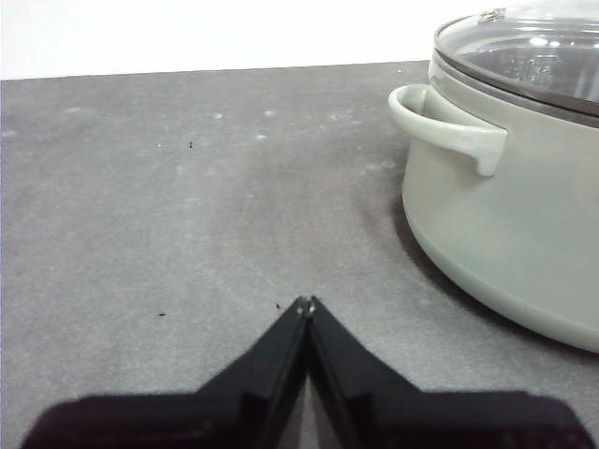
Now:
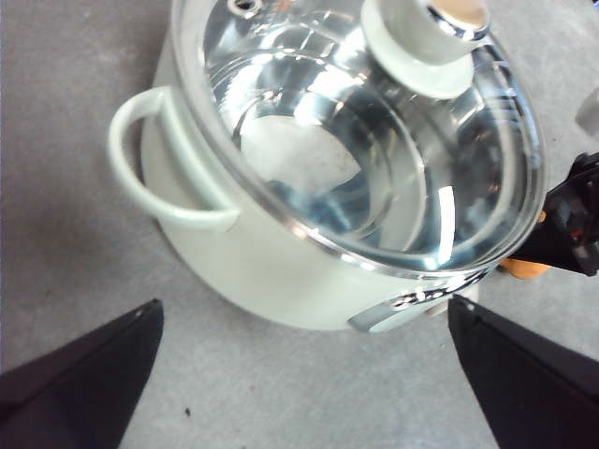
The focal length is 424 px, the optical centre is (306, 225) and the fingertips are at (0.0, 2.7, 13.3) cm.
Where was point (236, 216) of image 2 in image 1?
[503, 141]
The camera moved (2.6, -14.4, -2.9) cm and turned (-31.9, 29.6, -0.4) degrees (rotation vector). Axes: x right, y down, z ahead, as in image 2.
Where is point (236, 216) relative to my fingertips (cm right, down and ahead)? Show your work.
In image 1: (503, 141)
Lens distortion: small
Without the rotation = (503, 141) rotated by (31.9, -29.6, 0.4) degrees = (290, -145)
Shift in y = -145 - 216 = -361 px
Pixels from centre = -145 - 225 = -370 px
Depth = (focal length × move down - pixels from centre × move ahead) / shift = (424 × (-14.4) - (-370) × (-2.9)) / (-361) = (-6105.6 - 1073) / (-361) = -7178.6 / (-361) = 19.9 cm
Right of the camera = (x - centre x) × depth / focal length = (236 - 306) × 19.9 / 424 = -3.3 cm
Down from the camera = (y - centre y) × depth / focal length = (216 - 225) × 19.9 / 424 = -0.4 cm
Offset = (right, down, depth) - fingertips = (-3.3, -0.4, 19.9) - (0.0, 2.7, 13.3) = (-3.3, -3.1, 6.6) cm
Would the fingertips close on that exact spot? no
